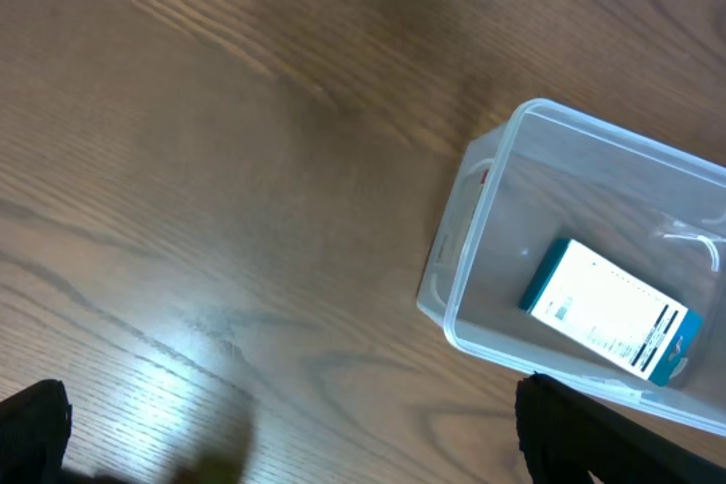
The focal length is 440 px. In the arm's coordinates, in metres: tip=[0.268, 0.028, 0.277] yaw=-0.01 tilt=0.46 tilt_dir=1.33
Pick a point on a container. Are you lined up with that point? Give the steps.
Container: at (562, 176)
Going straight down, the gripper lands at: (267, 278)
Offset right in the image ≈ 0.274 m
Offset up in the image ≈ 0.097 m
Image right, in the arm's axes = (cos(yaw), sin(yaw)) = (cos(-0.01), sin(-0.01)) = (1.000, -0.010)
Image up, in the arm's axes = (-sin(yaw), cos(yaw)) = (0.010, 1.000)
Move = offset right × image right + offset up × image up = 0.274 × (1.000, -0.010) + 0.097 × (0.010, 1.000) = (0.275, 0.094) m
Target = tip + move = (0.268, 0.028) + (0.275, 0.094) = (0.543, 0.122) m
Length of the move = √(0.275² + 0.094²) = 0.291 m
Lined up (within 0.02 m)? 0.291 ≥ 0.02, so no
